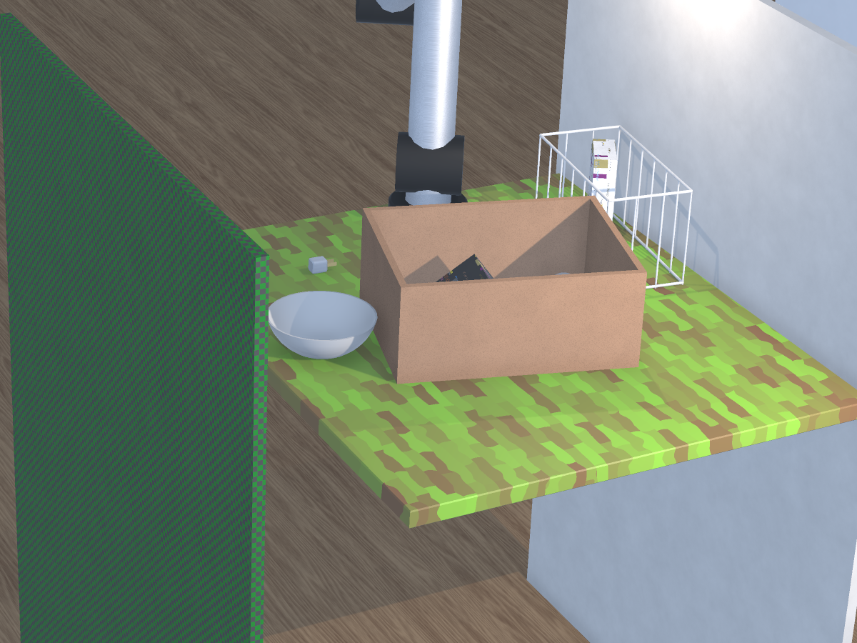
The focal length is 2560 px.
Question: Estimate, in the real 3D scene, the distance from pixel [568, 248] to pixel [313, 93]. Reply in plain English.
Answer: They're about 10.9 feet apart.

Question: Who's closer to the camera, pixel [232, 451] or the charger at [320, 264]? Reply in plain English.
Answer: I'd say pixel [232, 451].

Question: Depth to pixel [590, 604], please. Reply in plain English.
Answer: Looks like 16.5 feet.

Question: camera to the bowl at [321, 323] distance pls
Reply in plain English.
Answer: 13.8 feet from the camera.

